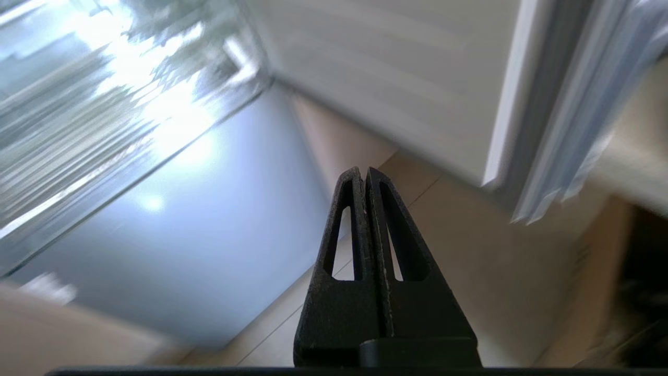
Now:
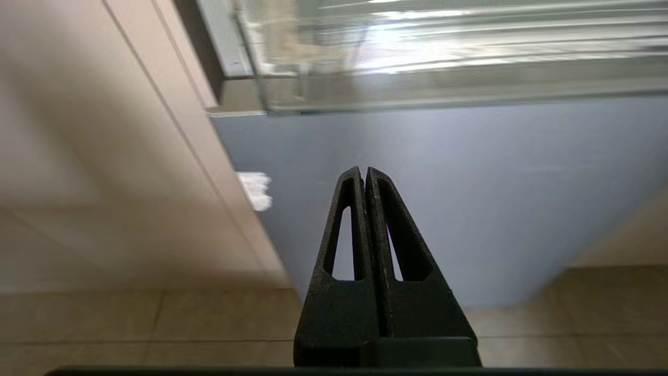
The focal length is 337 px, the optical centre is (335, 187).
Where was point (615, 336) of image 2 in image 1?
[497, 240]
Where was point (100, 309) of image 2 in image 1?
out of view
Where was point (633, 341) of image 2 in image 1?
[510, 238]
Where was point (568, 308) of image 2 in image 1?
[460, 235]
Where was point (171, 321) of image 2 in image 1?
out of view
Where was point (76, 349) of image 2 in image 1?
out of view
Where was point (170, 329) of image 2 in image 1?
out of view
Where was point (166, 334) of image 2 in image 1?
out of view
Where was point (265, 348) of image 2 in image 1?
out of view
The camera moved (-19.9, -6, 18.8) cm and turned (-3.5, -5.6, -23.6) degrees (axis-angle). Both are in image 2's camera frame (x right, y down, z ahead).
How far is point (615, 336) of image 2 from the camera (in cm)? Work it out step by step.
Match in image 1: (497, 240)
Lens distortion: small
Without the rotation = (497, 240) rotated by (3.5, 5.6, 23.6) degrees = (503, 291)
Disparity in x = 503 - 615 = -112 px
Pixels from centre = 503 - 335 = 168 px
Depth = (focal length * move right - pixels from centre * move ahead) / disparity = (337 * (-19.9) - 168 * 18.8) / (-112) = (-6706.3 - 3158.4) / (-112) = -9864.7 / (-112) = 88.1 cm
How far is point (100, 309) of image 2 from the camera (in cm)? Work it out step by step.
Match in image 1: out of view, so can't triangulate
Depth ≈ 102.5 cm
